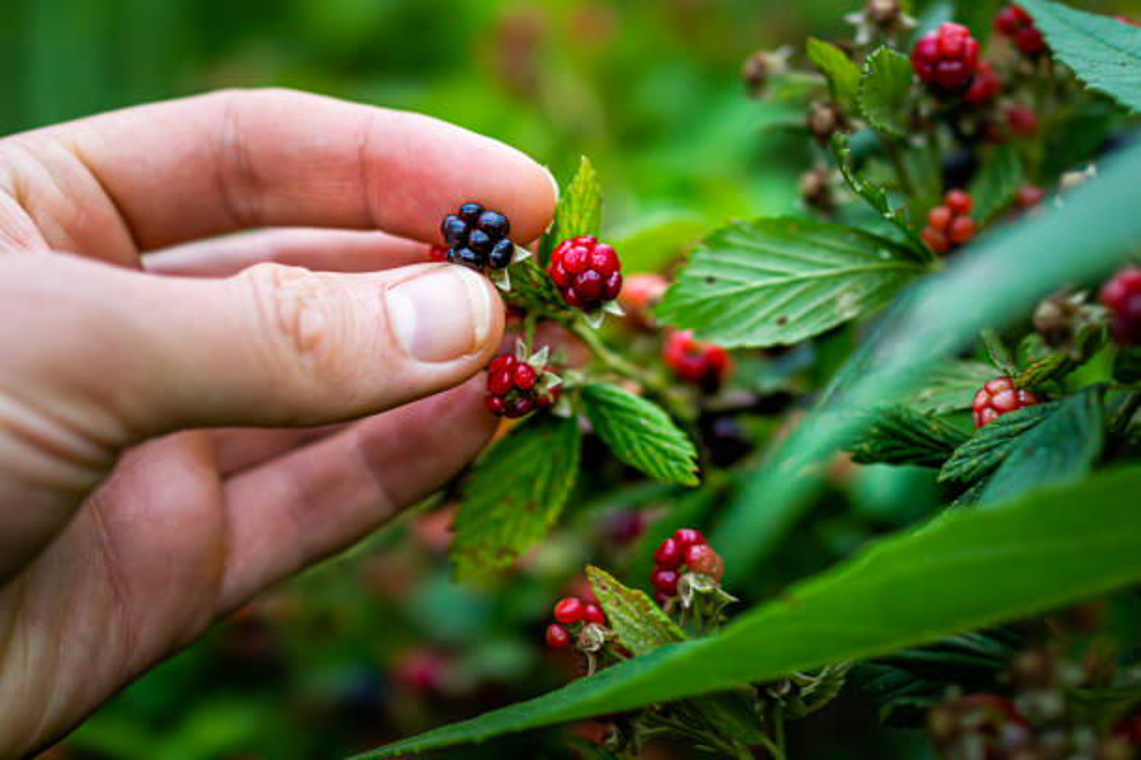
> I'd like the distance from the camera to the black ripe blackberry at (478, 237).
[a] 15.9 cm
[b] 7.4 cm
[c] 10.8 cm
[a]
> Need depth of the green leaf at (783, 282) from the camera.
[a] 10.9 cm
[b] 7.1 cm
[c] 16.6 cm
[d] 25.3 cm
[c]
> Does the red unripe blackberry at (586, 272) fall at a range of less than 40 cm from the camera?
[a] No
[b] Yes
[b]
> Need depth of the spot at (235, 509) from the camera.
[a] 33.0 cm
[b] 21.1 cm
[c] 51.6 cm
[b]
